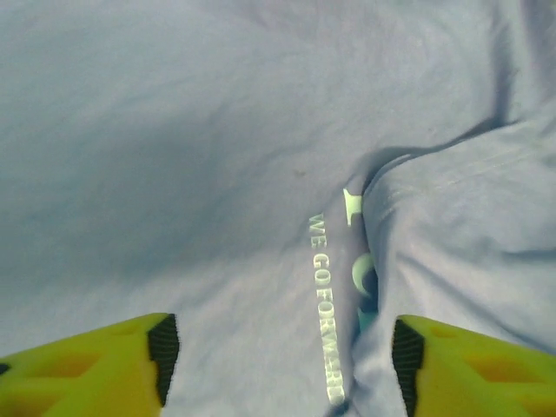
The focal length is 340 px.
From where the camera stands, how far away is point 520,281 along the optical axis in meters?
0.210

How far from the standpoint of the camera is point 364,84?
0.227 m

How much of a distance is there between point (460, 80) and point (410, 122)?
53 mm

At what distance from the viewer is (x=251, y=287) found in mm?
192

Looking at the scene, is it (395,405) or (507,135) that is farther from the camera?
(507,135)

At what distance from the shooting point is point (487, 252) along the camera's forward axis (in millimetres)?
212

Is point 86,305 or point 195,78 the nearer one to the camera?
point 86,305

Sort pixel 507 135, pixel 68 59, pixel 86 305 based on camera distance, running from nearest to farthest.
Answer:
pixel 86 305
pixel 68 59
pixel 507 135

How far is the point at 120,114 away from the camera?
0.670 feet

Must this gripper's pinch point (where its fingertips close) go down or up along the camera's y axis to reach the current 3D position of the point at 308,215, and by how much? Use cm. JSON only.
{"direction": "up", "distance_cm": 3.0}

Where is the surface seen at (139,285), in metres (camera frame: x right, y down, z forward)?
(-0.076, 0.043, 0.186)

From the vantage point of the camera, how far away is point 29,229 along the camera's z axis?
0.608 feet

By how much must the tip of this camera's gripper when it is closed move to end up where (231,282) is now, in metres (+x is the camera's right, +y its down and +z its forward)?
(-0.028, 0.008, 0.098)

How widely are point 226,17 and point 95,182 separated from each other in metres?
0.137

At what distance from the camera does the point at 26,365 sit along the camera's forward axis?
2.52 inches

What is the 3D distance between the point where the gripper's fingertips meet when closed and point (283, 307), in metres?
0.101

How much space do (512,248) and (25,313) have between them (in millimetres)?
288

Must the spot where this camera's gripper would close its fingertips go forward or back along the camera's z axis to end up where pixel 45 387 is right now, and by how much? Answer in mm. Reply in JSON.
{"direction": "back", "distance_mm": 36}

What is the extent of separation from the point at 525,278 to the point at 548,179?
2.85 inches

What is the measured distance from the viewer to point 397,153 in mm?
220

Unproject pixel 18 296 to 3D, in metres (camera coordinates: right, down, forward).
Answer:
(-0.138, 0.047, 0.178)

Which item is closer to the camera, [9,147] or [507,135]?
[9,147]

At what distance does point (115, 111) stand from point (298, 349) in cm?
17.7

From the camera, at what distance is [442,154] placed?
22.3 cm

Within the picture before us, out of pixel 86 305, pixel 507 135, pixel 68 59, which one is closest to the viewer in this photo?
pixel 86 305

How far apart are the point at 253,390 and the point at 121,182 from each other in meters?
0.139

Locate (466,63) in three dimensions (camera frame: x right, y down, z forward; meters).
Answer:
(0.136, -0.104, 0.240)
